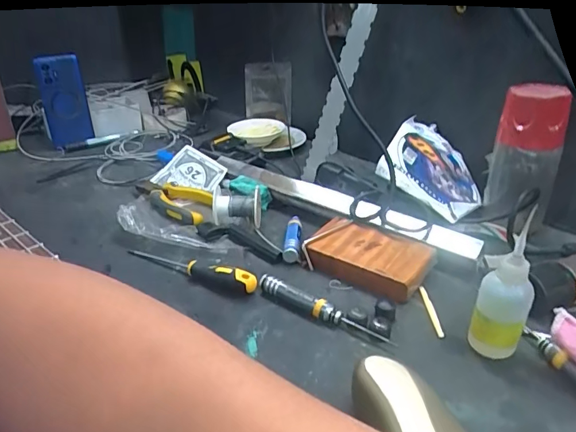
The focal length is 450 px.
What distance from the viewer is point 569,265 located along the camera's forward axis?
45.5 centimetres

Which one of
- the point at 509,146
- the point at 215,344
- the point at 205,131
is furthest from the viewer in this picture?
the point at 205,131

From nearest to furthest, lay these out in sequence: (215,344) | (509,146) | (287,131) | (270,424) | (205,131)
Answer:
1. (270,424)
2. (215,344)
3. (509,146)
4. (287,131)
5. (205,131)

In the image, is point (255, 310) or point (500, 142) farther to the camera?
point (500, 142)

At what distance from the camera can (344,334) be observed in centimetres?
41.2

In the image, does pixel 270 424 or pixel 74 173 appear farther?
pixel 74 173

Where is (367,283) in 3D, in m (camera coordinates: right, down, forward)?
(0.079, 0.068, 0.461)

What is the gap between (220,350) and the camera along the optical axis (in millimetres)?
220

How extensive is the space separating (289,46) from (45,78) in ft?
1.52

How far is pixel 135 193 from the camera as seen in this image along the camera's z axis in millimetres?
670

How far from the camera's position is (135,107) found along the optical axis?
0.89 metres

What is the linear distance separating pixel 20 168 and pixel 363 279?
672mm

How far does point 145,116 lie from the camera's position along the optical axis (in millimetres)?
913

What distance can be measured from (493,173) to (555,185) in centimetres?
7.0

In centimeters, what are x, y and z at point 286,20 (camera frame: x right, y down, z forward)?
(-0.4, -31.5, 72.6)

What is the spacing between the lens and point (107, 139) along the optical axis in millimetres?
843

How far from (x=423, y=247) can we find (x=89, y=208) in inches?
18.19

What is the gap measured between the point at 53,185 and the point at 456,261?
61.3cm

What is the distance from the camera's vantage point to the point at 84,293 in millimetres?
225

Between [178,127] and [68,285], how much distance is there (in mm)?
717

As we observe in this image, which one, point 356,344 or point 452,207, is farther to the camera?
point 452,207

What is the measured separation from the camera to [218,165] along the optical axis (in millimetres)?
668

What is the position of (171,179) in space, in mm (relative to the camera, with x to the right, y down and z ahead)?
(-181, -56, 684)
